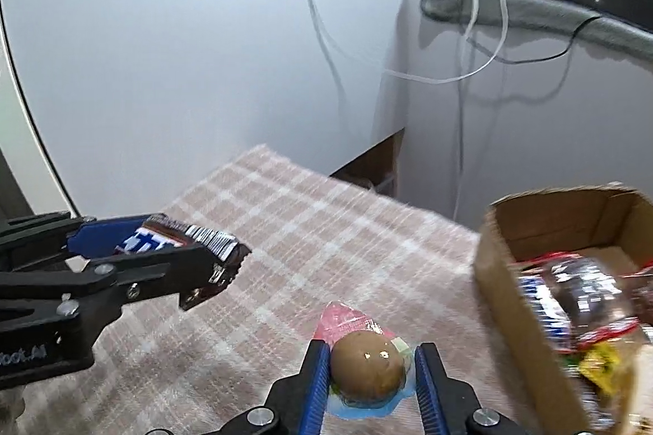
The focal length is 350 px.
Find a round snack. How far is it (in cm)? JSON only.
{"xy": [367, 369], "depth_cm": 11.0}
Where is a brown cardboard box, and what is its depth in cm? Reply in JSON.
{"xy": [613, 222], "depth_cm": 24.4}
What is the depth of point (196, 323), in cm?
22.8
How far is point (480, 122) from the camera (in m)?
0.595
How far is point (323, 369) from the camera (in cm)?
10.7
